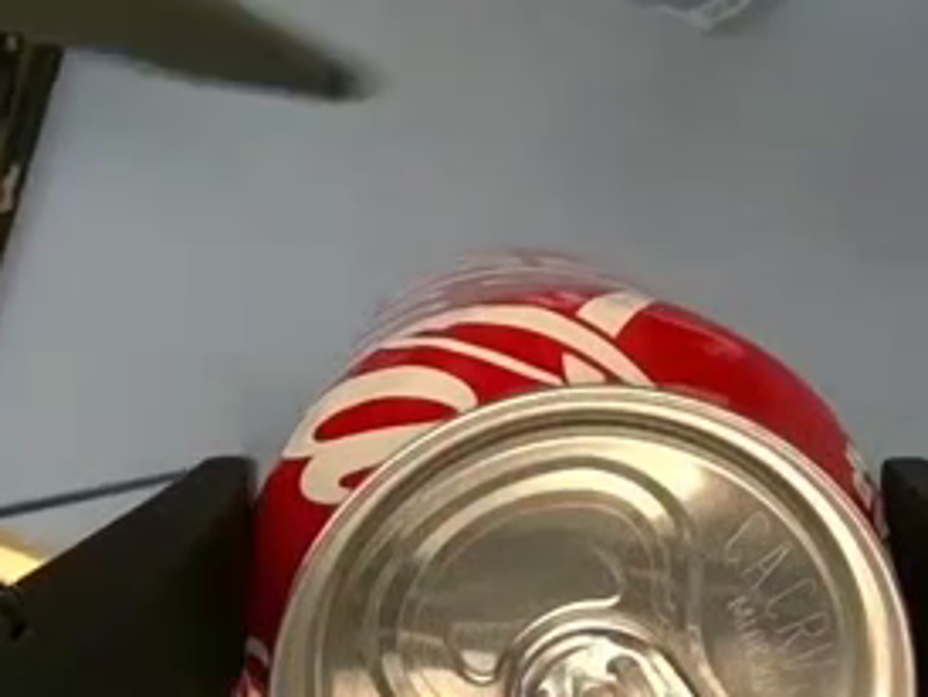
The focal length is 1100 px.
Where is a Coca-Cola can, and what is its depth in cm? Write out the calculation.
Pixel: (580, 681)
Opposite edges: (254, 589), (891, 583)
Size in pixels = √((891 - 254)² + (589 - 583)²) = 637 px
Physical size ≈ 5.4 cm
Distance from the camera = focal length · physical size / size in pixels = 1100 · 5.4 / 637 = 9.3 cm
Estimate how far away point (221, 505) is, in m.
0.094
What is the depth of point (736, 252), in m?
0.390
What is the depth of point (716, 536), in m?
0.092
